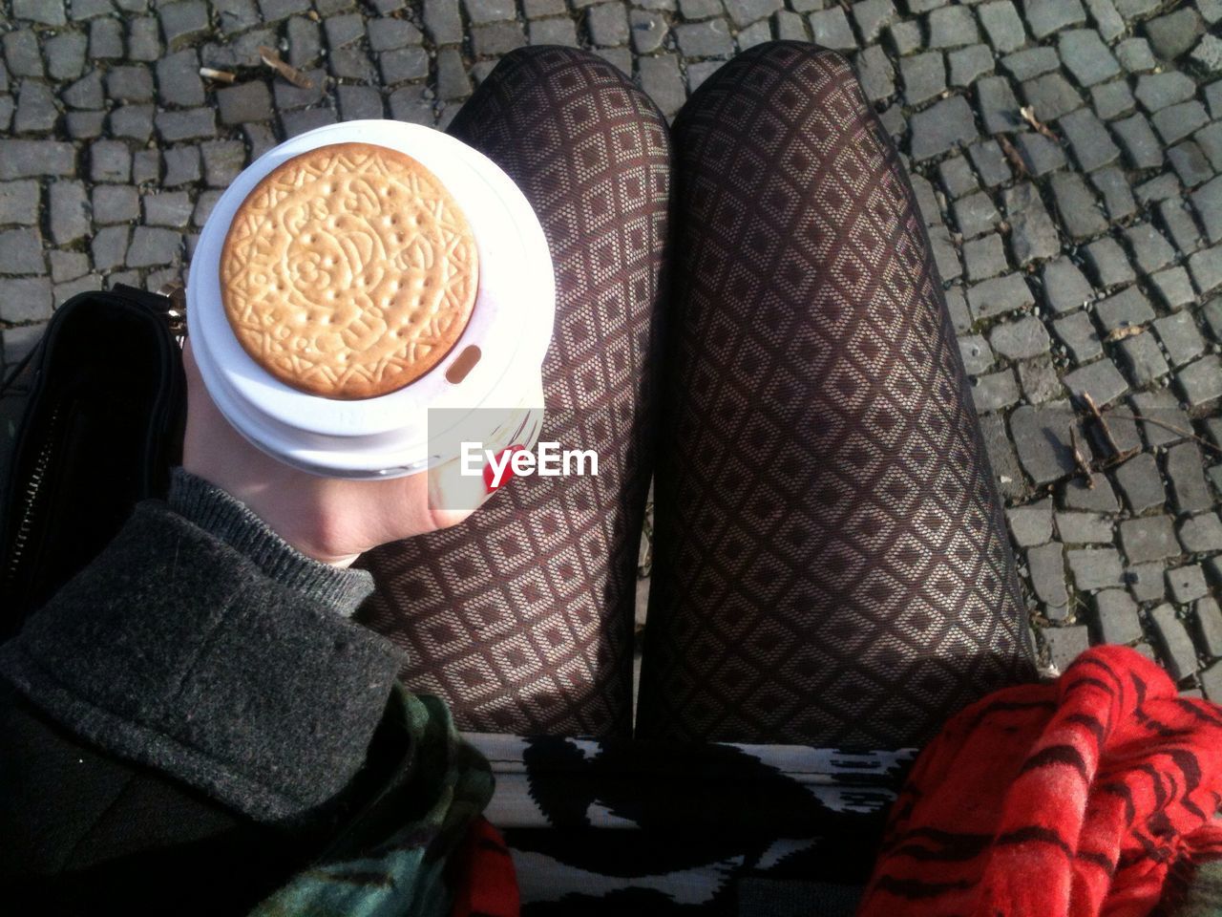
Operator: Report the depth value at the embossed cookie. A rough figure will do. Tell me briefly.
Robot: Its depth is about 37 cm.
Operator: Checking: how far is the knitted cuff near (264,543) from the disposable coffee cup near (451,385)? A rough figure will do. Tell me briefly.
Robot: Close to 8 cm.
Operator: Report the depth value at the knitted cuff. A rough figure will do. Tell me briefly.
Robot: Estimated at 41 cm.
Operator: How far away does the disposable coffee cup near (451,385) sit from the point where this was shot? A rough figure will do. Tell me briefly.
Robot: 37 cm, roughly.
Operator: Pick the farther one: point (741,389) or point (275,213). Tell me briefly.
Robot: Point (741,389), by depth.
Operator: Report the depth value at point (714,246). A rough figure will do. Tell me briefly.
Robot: Depth: 54 cm.
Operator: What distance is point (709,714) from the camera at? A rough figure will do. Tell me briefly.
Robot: Around 51 cm.
